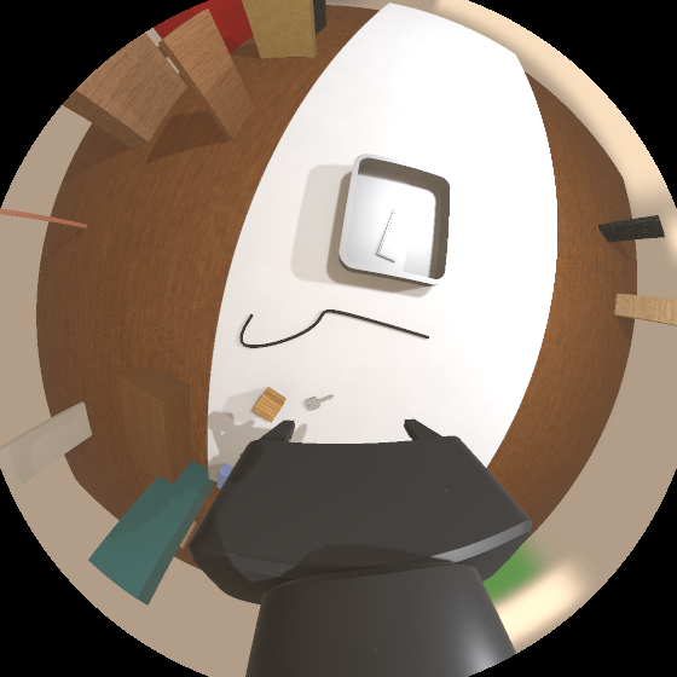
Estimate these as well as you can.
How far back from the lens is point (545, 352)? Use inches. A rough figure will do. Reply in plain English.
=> Point (545, 352) appears at a camera distance of 49 inches.
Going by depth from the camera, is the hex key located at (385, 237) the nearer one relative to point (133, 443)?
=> yes
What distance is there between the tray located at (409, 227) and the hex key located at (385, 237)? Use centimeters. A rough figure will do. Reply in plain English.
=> The Euclidean distance from the tray located at (409, 227) to the hex key located at (385, 237) measures 4 centimeters.
